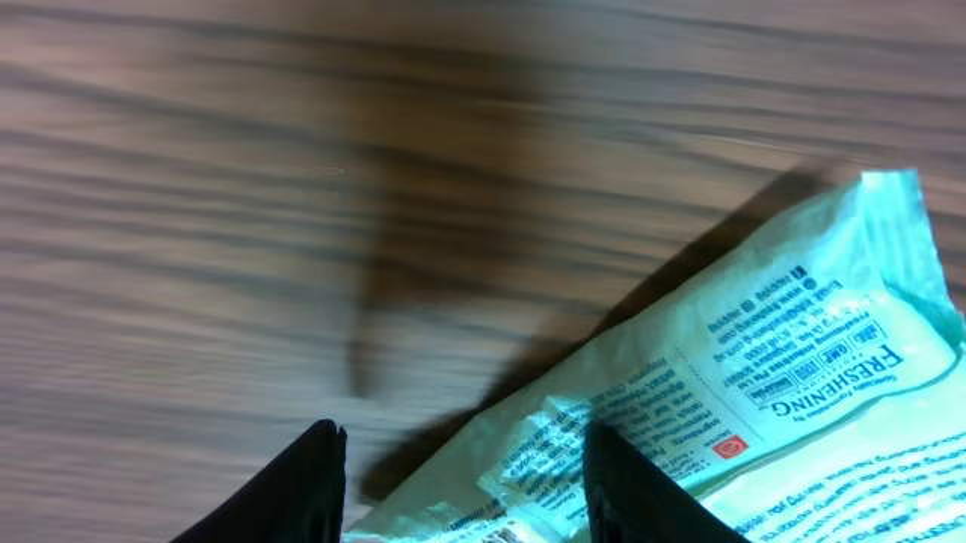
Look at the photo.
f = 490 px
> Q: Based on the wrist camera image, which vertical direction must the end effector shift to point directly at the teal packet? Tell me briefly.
Needs to go up.
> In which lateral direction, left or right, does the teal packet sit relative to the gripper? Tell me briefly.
Easy: right.
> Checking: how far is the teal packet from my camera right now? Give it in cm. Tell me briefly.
About 9cm.
